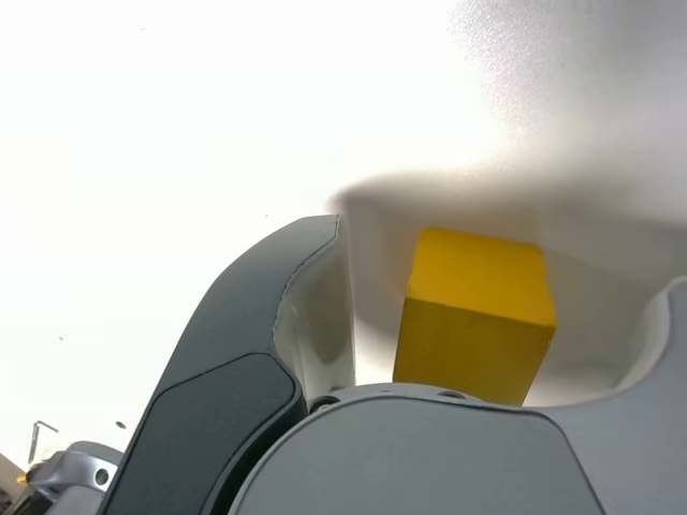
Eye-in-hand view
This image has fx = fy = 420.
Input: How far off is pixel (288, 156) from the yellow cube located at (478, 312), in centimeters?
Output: 8.3 centimeters
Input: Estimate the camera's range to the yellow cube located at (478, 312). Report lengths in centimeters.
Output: 11.1 centimeters
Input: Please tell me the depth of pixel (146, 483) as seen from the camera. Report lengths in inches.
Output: 2.3 inches
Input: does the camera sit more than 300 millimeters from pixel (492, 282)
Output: no
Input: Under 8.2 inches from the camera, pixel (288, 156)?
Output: yes
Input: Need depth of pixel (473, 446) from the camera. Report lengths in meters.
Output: 0.053 meters
